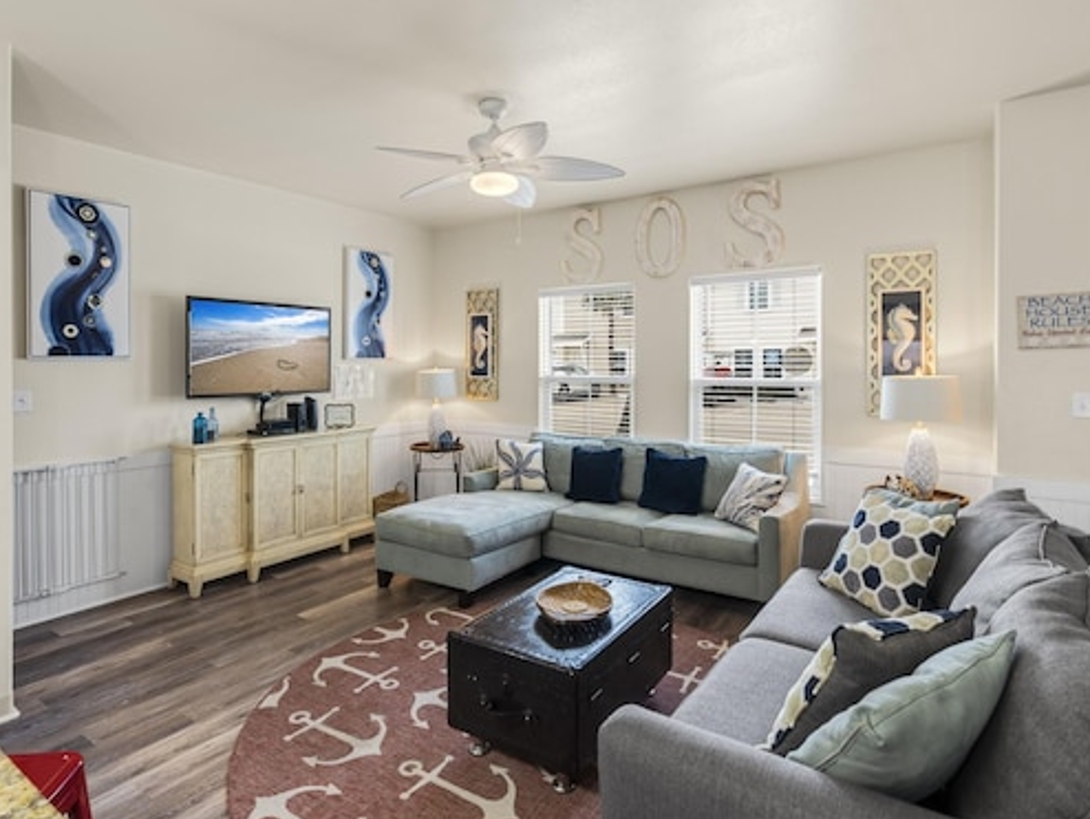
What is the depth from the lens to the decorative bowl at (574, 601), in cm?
261.9
